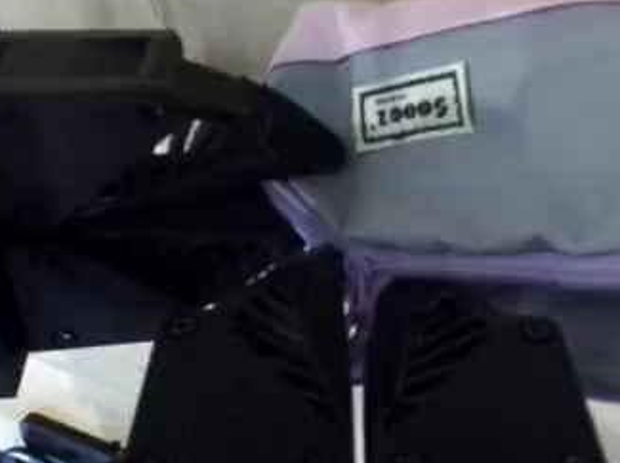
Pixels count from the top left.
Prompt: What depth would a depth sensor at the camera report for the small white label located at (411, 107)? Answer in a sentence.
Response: The small white label located at (411, 107) sits about 0.209 metres away.

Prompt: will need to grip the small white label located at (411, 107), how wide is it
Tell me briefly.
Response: Just about 0.020 metres.

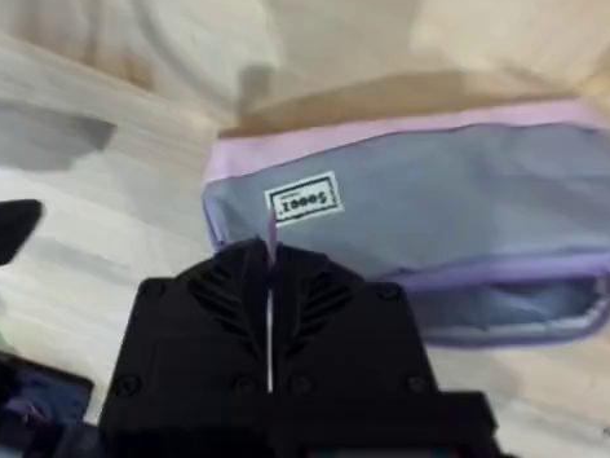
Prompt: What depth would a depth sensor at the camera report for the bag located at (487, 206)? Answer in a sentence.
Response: The bag located at (487, 206) sits about 0.212 metres away.

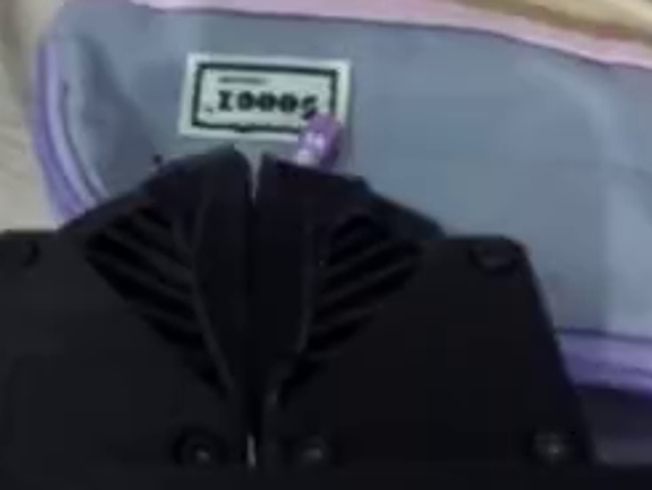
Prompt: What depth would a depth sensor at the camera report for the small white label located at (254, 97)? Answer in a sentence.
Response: The small white label located at (254, 97) sits about 0.231 metres away.

